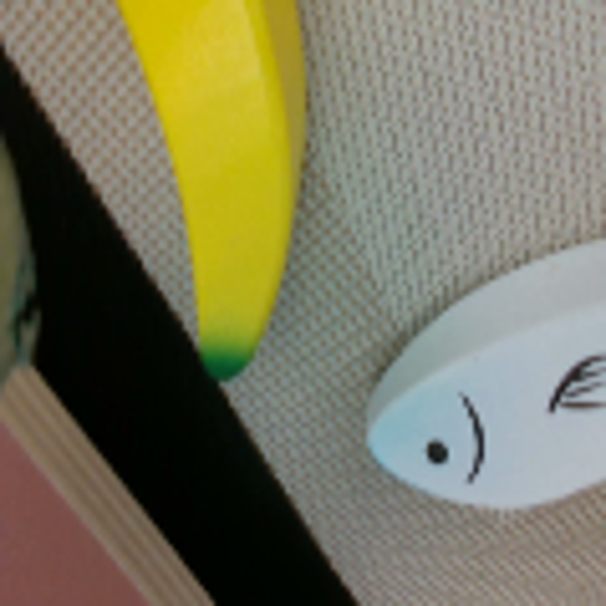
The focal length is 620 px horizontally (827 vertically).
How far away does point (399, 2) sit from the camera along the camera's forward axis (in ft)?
0.37

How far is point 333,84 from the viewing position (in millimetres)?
119

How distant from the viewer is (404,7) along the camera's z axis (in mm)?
114

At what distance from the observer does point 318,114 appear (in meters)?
0.12

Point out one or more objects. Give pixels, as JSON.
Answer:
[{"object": "banana", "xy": [221, 134]}]

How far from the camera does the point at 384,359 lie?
143 millimetres
